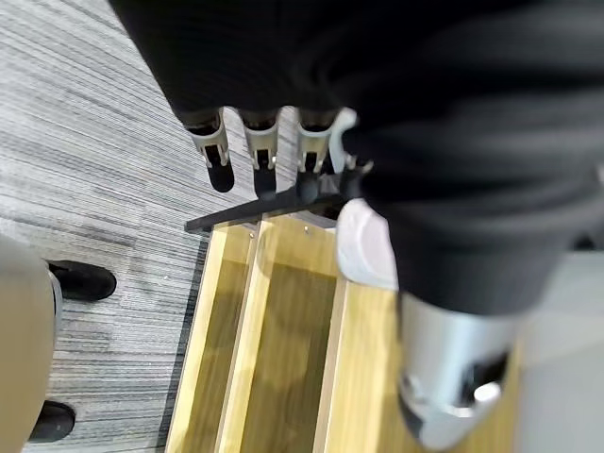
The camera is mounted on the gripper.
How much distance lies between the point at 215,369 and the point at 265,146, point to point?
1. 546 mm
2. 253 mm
1
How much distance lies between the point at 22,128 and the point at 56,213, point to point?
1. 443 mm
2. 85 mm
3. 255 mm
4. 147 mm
4
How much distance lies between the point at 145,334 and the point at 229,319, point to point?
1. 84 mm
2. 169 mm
2
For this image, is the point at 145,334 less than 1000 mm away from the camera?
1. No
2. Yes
2
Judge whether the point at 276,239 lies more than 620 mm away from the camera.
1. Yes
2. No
2
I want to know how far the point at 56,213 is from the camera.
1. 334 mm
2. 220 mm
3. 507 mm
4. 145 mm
3
